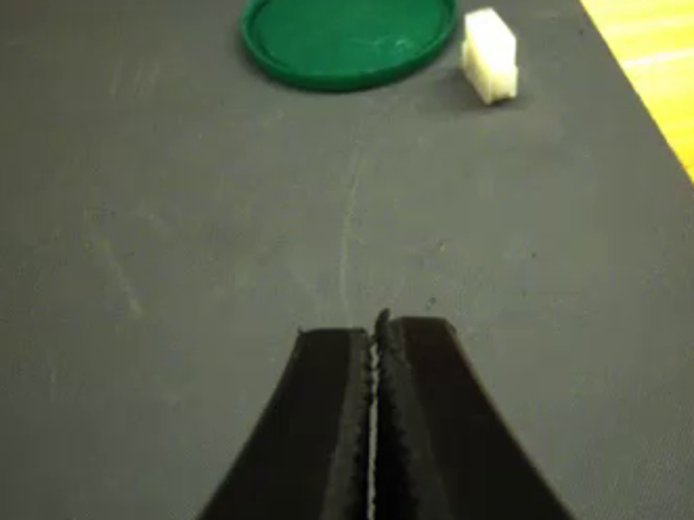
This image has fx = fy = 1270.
pixel 51,219 observed depth: 14.5 inches
distant one of pixel 53,74, pixel 525,330: pixel 53,74
deeper of pixel 571,265 and pixel 531,24: pixel 531,24
pixel 198,198 depth from viewpoint: 14.6 inches
sensor-to-pixel 550,139 distance: 14.9 inches
